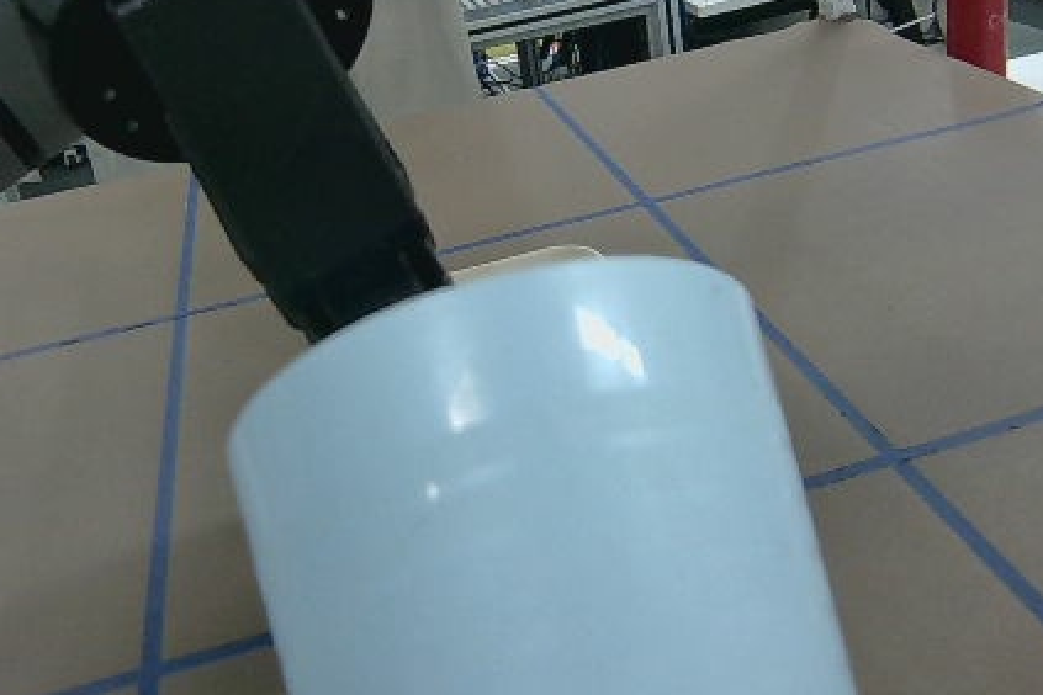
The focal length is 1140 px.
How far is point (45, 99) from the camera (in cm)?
34.5
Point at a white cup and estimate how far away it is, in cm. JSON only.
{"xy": [521, 491], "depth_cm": 16.4}
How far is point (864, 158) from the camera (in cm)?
99.1
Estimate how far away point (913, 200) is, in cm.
90.3
